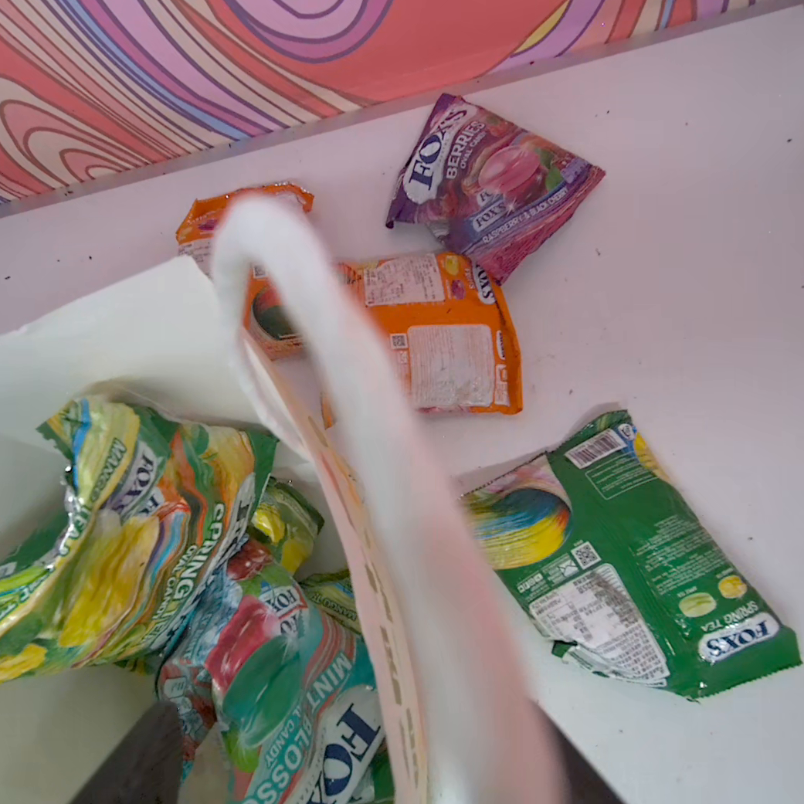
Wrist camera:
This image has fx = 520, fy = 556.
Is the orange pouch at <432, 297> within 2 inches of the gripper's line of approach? nope
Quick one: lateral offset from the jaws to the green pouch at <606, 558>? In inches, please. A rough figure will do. right by 6 inches
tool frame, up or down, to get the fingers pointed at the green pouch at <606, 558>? down
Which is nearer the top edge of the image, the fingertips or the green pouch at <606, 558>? the green pouch at <606, 558>
